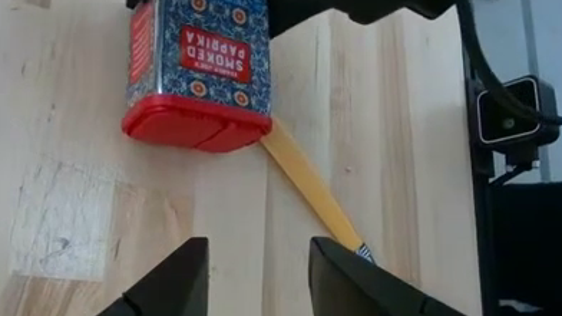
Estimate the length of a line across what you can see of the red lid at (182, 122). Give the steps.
Physical span ≈ 6.6 cm
Endpoints: (126, 114), (265, 134)
Span in the image = √((265 - 126)² + (134 - 114)²) = 140 px
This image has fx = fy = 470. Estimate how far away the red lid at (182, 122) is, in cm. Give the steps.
Distance from the camera = focal length · physical span / span in the image = 470 · 6.6 / 140 = 22.2 cm
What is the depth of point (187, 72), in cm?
20.6
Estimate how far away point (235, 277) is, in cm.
24.7
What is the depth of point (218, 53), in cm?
21.7
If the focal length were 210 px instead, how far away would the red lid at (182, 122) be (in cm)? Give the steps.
Distance from the camera = focal length · physical span / span in the image = 210 · 6.6 / 140 = 9.9 cm
